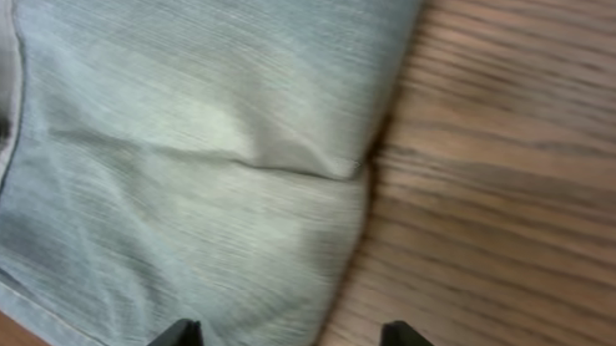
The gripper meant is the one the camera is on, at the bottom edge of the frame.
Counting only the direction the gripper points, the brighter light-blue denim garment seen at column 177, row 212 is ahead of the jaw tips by 10 centimeters.
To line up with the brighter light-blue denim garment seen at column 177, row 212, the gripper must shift left.
